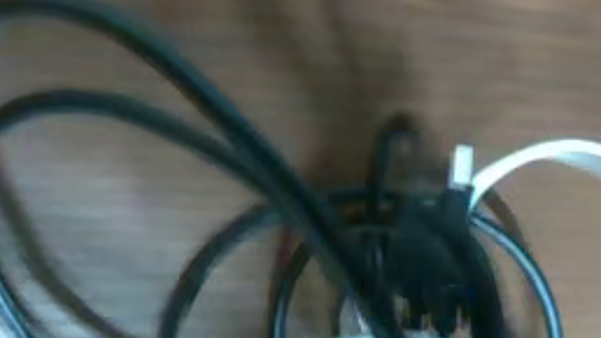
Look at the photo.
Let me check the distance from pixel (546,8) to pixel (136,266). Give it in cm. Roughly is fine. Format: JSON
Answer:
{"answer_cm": 14}
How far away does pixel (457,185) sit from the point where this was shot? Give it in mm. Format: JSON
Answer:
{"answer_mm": 217}
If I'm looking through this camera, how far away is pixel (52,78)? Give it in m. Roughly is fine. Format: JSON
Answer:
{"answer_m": 0.20}
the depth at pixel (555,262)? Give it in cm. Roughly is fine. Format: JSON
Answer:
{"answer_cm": 24}
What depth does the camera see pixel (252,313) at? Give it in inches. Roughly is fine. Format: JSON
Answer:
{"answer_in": 8}
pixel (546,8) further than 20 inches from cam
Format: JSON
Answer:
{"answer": false}
